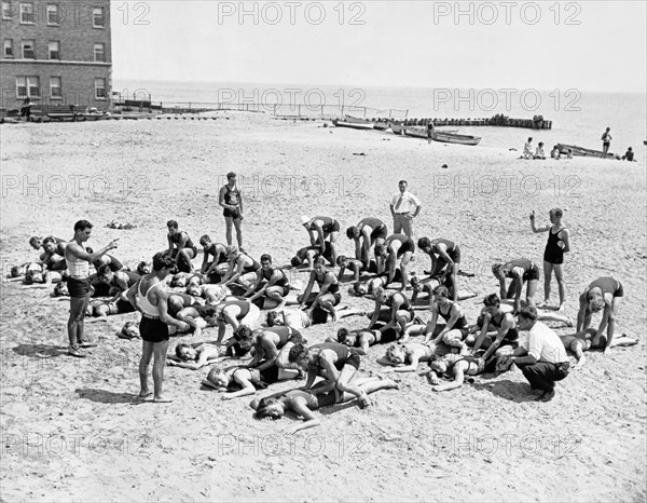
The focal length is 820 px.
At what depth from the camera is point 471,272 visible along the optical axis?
1731cm

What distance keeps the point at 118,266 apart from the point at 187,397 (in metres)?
4.98

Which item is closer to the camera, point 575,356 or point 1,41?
point 575,356

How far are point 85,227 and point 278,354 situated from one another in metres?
3.39

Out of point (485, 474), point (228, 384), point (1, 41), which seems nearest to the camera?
point (485, 474)

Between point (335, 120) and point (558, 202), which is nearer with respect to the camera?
point (558, 202)

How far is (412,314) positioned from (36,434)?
601 centimetres

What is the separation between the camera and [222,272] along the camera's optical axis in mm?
15508

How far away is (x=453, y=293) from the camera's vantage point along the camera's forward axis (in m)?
14.5

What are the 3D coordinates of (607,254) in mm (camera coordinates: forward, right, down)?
(19031, 6587, 62)

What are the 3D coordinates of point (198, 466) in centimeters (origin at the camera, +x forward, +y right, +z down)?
(890, -135, 233)

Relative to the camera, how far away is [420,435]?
991 cm

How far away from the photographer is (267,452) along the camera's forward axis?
9.22 meters

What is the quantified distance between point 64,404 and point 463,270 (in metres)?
9.59

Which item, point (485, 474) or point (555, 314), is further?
point (555, 314)

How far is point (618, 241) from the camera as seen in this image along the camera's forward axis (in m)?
19.9

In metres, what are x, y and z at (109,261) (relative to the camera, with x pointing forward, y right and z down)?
(14.74, -3.84, 0.18)

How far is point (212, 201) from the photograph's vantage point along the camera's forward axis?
2422 cm

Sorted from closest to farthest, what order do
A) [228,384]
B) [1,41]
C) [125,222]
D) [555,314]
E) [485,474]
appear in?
[485,474], [228,384], [555,314], [125,222], [1,41]

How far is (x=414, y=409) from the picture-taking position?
10.5m

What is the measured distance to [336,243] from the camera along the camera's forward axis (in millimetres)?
19328

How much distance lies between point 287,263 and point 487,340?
21.4 ft

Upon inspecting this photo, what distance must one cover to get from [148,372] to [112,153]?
913 inches
